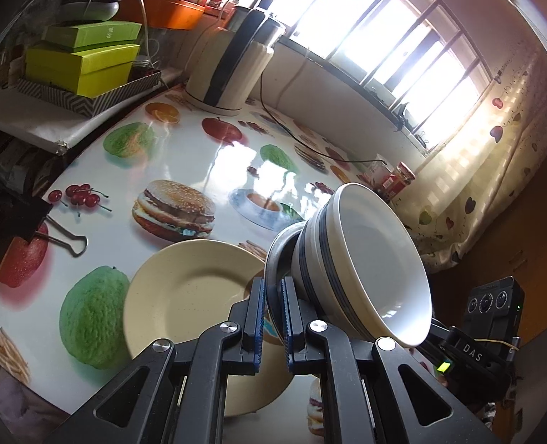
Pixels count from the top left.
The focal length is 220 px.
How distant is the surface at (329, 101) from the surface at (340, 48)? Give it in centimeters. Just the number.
18.9
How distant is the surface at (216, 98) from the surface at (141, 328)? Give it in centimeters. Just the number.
41.9
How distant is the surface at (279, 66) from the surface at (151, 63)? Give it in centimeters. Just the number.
36.2
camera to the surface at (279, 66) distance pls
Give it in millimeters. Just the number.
532
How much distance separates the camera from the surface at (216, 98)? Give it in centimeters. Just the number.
38.4
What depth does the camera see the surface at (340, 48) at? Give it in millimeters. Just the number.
486
